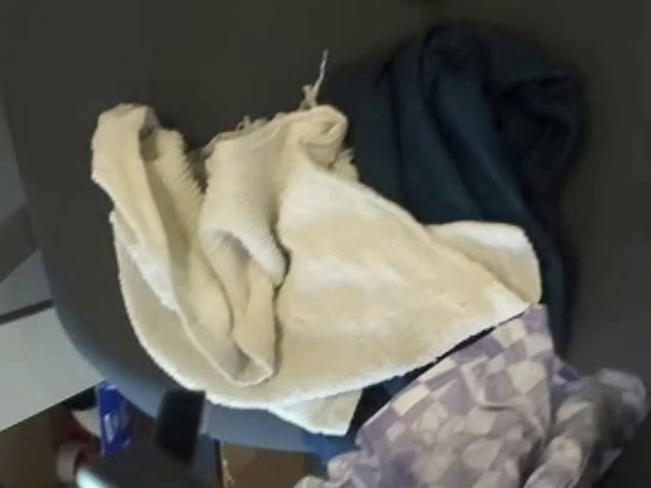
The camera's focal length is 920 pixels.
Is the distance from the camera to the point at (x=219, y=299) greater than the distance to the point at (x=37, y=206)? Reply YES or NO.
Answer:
NO
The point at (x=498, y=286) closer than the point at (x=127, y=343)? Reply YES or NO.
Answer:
YES
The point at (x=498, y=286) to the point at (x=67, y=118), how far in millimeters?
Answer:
341
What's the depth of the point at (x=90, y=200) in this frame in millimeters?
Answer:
676
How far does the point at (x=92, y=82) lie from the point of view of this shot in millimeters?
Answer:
650
